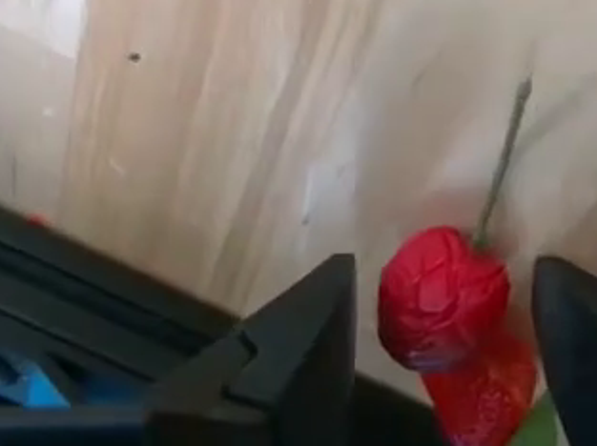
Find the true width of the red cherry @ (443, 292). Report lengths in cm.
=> 2
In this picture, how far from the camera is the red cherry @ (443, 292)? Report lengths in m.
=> 0.10
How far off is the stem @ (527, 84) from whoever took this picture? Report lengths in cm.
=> 9
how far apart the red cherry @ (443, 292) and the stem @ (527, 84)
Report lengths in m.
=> 0.03
